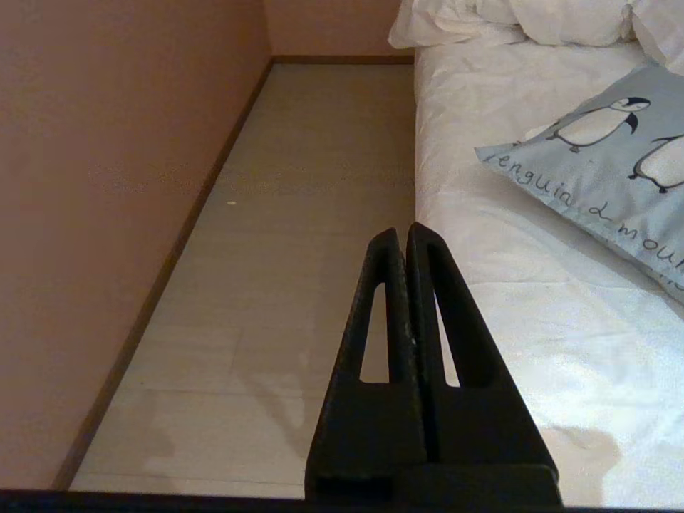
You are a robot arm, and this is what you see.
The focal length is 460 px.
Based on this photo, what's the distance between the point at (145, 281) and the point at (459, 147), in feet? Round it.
3 feet.
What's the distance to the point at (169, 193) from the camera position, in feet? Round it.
5 feet.
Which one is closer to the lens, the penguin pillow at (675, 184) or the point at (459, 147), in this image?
The penguin pillow at (675, 184).
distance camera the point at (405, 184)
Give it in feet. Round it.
5 feet.
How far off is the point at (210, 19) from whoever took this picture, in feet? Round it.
5 feet.
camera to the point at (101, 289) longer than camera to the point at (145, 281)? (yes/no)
No.
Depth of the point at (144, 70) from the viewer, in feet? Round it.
4 feet.
